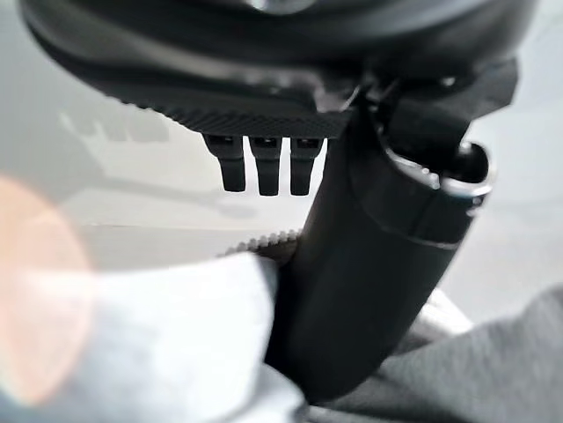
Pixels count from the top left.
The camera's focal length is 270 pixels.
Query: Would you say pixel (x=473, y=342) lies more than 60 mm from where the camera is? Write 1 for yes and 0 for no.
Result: 1
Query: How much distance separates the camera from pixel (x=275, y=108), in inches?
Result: approximately 2.4 in
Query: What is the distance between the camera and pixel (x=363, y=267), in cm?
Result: approximately 7.6 cm
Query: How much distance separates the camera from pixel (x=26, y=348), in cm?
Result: approximately 9.6 cm
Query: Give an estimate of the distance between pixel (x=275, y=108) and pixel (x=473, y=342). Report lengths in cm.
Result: approximately 9.5 cm
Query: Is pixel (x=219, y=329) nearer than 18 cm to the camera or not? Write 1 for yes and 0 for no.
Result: 1
